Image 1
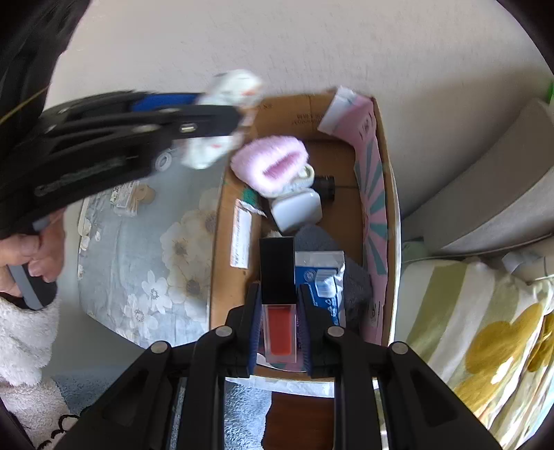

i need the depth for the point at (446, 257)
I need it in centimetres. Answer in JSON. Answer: {"result_cm": 35.7}
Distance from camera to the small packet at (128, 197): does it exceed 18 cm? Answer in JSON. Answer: {"result": true}
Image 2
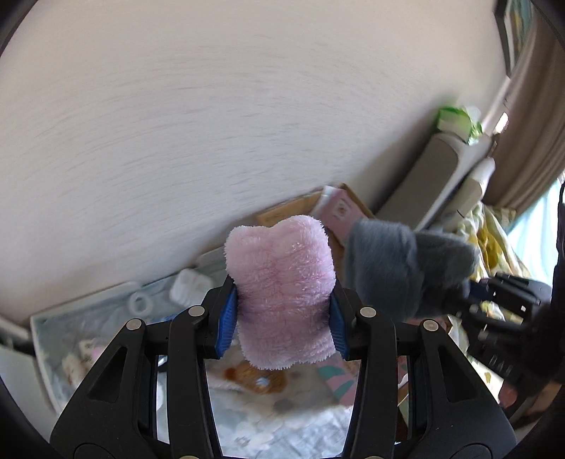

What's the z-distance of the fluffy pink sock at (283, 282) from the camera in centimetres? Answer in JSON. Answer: {"result_cm": 9.9}
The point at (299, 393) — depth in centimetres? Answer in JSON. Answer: {"result_cm": 25.1}
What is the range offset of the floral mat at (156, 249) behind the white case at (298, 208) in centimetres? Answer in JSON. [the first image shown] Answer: {"result_cm": 8.1}
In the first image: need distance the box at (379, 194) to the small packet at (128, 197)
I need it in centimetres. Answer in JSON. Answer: {"result_cm": 42.6}
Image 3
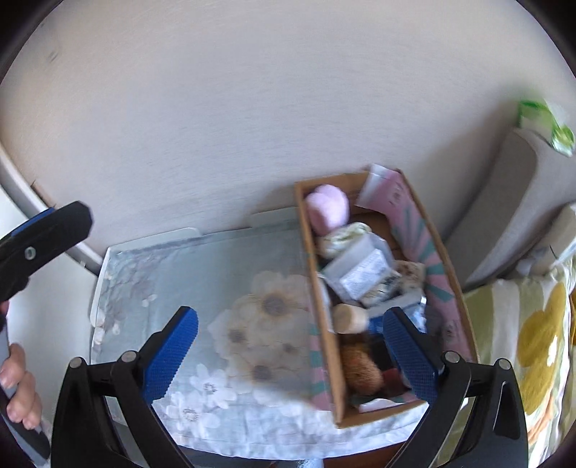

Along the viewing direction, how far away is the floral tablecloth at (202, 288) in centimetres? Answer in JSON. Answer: {"result_cm": 35.4}
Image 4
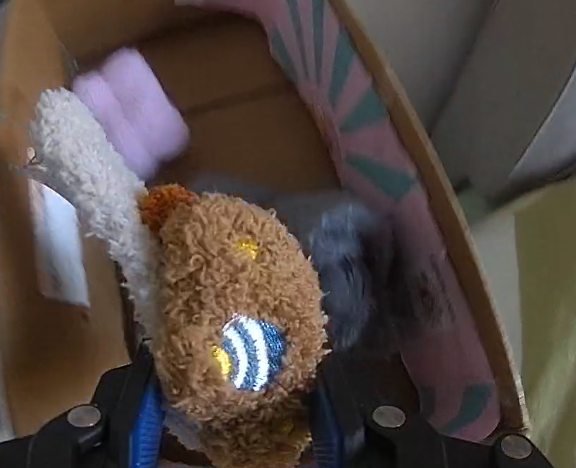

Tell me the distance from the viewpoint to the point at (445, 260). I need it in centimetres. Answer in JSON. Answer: {"result_cm": 14.6}
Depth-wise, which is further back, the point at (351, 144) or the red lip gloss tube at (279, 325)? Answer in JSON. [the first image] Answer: {"result": "point at (351, 144)"}
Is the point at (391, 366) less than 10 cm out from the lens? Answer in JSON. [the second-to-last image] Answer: {"result": false}
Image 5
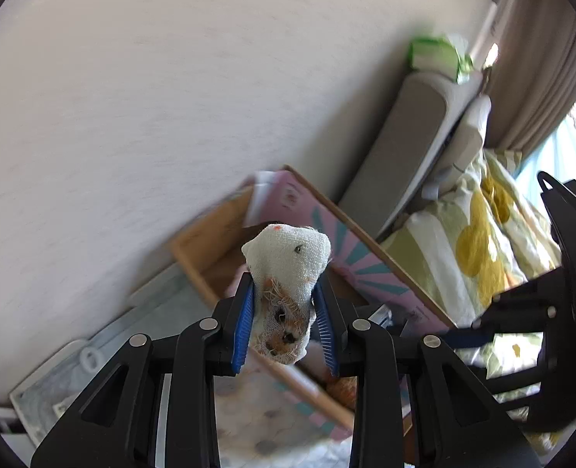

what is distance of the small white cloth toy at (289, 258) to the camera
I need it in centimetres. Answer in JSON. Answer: {"result_cm": 11.3}
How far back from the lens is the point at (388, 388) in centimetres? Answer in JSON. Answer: {"result_cm": 4.9}
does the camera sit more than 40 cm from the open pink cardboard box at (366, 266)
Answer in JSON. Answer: {"result": false}
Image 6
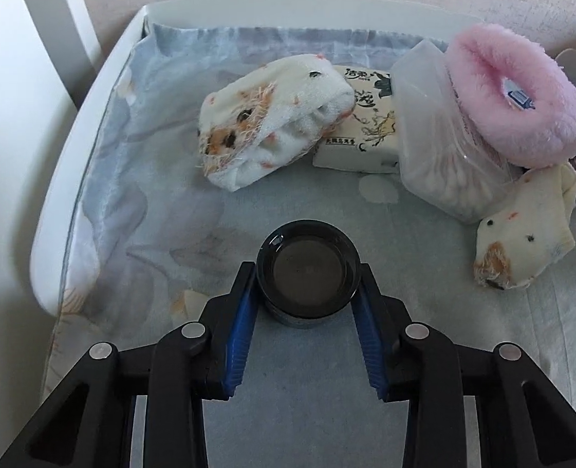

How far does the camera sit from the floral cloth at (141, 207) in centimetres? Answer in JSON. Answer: {"result_cm": 13.4}
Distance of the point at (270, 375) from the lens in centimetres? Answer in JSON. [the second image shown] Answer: {"result_cm": 24.6}
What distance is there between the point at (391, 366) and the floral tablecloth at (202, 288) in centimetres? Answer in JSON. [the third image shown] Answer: {"result_cm": 30.8}
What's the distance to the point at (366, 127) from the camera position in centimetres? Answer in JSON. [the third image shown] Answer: {"result_cm": 26.1}
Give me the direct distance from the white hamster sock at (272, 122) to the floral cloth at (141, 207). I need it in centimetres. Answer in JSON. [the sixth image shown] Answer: {"result_cm": 7.1}
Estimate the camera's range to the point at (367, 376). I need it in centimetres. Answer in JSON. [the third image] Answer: {"result_cm": 19.9}
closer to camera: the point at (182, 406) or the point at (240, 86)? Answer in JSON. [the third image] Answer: {"result": "point at (240, 86)"}
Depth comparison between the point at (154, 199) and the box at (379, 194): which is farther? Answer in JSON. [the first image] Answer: {"result": "point at (154, 199)"}
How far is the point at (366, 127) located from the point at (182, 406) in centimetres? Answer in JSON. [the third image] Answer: {"result_cm": 48.9}
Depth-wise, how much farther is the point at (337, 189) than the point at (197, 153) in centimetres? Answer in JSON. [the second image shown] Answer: {"result_cm": 21.9}
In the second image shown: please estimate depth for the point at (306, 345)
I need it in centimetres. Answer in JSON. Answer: {"result_cm": 10.1}
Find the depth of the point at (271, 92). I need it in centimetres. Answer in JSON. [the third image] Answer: {"result_cm": 22.2}
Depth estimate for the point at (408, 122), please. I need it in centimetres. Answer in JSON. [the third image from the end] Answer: {"result_cm": 15.4}
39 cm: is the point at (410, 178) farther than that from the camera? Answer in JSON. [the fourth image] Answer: {"result": false}
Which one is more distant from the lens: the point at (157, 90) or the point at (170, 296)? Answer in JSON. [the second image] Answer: {"result": "point at (170, 296)"}
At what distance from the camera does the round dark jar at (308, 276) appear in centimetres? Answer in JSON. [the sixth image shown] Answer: {"result_cm": 10.5}
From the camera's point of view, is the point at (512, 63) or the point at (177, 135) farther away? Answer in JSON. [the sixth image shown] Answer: {"result": "point at (177, 135)"}
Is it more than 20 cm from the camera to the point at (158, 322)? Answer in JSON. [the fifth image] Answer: {"result": true}
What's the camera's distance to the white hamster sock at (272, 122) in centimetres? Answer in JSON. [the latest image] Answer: {"result_cm": 12.2}
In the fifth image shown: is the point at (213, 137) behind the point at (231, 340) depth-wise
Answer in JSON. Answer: {"result": true}
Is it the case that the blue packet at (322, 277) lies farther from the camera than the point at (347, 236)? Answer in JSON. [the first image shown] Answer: {"result": false}
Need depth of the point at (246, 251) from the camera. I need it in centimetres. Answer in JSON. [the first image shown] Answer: {"result_cm": 23.6}
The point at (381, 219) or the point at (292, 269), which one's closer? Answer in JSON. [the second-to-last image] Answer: {"result": "point at (292, 269)"}
